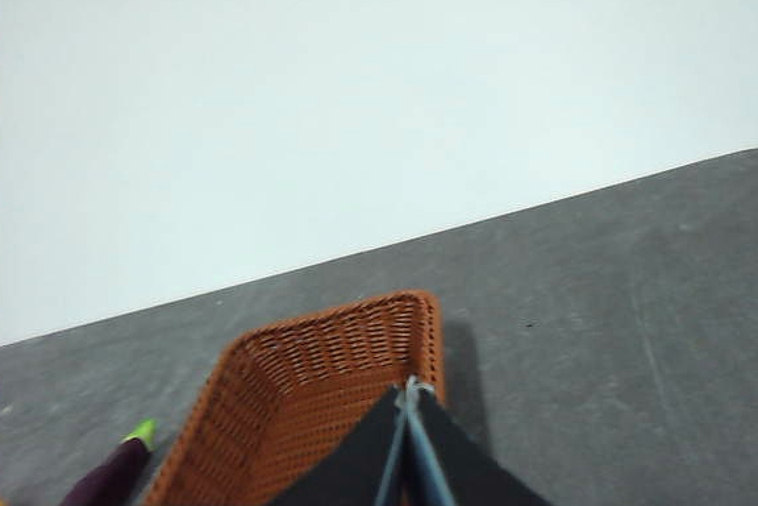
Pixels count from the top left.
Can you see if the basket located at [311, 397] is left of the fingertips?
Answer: Yep.
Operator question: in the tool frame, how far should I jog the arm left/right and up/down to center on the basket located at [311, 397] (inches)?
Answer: 3.4 in left; 7.9 in down.
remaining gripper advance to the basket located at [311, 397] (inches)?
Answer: 12.7 in.
